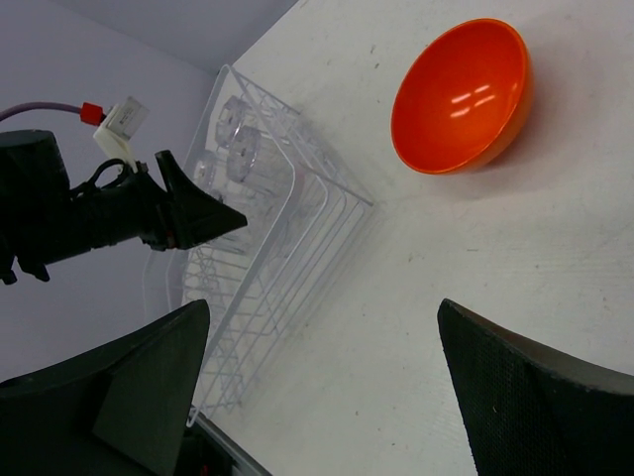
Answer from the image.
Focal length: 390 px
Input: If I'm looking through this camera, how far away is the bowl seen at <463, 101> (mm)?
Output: 304mm
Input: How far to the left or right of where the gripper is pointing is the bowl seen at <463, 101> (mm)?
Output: 110mm right
